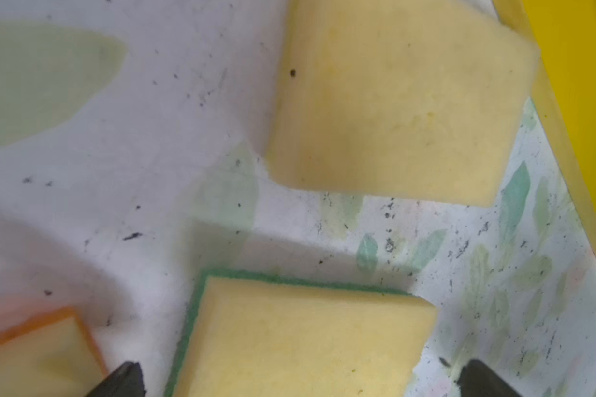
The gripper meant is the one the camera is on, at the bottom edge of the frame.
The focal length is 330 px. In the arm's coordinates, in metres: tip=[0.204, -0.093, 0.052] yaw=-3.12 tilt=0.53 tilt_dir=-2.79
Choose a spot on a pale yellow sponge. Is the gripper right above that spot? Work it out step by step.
Pale yellow sponge: at (407, 77)
Where the gripper would land: (270, 338)
Error right in the picture ≈ 0.053 m
Error up in the picture ≈ 0.080 m
Picture right, in the arm's axes = (cos(yaw), sin(yaw)) = (cos(-3.12), sin(-3.12)) = (-1.000, -0.022)
Picture up, in the arm's axes = (-sin(yaw), cos(yaw)) = (0.022, -1.000)
Move = error right * picture right + error up * picture up = 0.053 * (-1.000, -0.022) + 0.080 * (0.022, -1.000) = (-0.051, -0.081) m
Goal = tip + move = (0.204, -0.093) + (-0.051, -0.081) = (0.153, -0.174) m
Distance to move = sqrt((-0.051)^2 + (-0.081)^2) = 0.096 m
Lined up (within 0.02 m)? 0.096 >= 0.02, so no
